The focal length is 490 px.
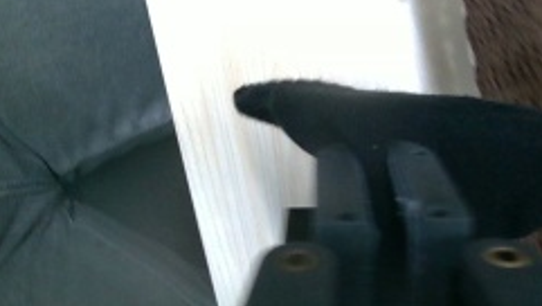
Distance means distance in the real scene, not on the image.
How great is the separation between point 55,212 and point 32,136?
0.076 m

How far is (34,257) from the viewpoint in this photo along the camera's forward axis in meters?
0.449

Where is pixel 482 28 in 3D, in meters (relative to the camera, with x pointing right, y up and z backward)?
(0.104, 0.061, -0.229)

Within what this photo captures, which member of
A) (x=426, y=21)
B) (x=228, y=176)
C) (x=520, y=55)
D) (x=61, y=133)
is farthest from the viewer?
(x=61, y=133)

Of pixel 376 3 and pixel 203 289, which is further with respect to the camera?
pixel 203 289

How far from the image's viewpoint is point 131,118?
1.542 ft

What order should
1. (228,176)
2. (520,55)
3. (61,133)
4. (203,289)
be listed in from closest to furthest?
(520,55) < (228,176) < (203,289) < (61,133)

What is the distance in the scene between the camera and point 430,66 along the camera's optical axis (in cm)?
26.9

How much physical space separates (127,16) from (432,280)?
409 millimetres

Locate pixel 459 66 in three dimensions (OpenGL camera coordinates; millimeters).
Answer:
(107, 49, -265)

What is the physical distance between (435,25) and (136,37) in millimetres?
270

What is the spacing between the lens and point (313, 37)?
0.286 m

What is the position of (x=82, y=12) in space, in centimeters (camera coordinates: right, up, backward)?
(-15.9, 12.0, -43.4)

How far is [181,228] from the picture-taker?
49.5 cm

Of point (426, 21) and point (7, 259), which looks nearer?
point (426, 21)

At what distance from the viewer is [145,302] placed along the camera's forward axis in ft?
1.373

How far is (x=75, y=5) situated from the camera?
1.426 ft

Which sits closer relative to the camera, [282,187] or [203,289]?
[282,187]

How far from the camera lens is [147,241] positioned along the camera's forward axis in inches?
19.05

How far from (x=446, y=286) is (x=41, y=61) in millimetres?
434

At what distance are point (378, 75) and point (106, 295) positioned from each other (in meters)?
0.299

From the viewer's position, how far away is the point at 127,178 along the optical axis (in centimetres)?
51.6
